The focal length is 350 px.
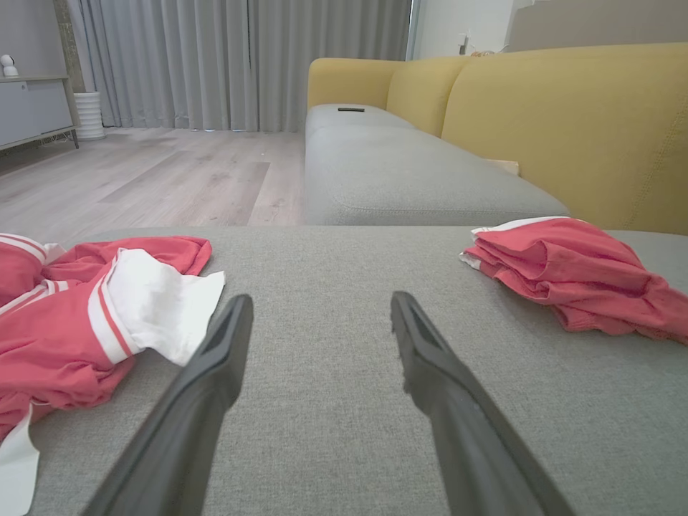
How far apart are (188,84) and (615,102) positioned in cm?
372.6

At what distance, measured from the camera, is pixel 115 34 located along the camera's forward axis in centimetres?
320.0

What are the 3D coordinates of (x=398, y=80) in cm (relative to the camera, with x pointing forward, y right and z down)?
(250.4, 37.9, -123.8)

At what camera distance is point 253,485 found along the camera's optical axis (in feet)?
0.60

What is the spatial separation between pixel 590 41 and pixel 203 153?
2.39 metres

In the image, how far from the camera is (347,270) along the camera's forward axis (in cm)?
37.4

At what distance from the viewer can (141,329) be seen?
0.743ft

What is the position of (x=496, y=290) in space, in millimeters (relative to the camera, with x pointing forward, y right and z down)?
(356, 151, 33)

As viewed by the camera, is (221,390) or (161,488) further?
(221,390)

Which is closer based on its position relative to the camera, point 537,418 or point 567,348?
point 537,418

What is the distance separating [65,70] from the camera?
2.77m

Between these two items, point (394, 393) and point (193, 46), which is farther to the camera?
point (193, 46)

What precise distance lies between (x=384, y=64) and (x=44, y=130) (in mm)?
2490

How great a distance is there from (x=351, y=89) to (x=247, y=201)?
62.79 inches

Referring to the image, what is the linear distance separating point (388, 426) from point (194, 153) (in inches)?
111.64

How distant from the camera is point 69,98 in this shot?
2457mm

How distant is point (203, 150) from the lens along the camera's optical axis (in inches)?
108.06

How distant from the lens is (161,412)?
6.1cm

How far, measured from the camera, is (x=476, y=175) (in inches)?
35.02

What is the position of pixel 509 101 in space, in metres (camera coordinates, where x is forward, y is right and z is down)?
(1.165, 0.532, -0.503)

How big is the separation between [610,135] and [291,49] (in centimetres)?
339.2

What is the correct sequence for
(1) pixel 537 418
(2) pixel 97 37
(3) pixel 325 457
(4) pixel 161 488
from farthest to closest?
(2) pixel 97 37, (1) pixel 537 418, (3) pixel 325 457, (4) pixel 161 488

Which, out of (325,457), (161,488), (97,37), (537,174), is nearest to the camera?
(161,488)
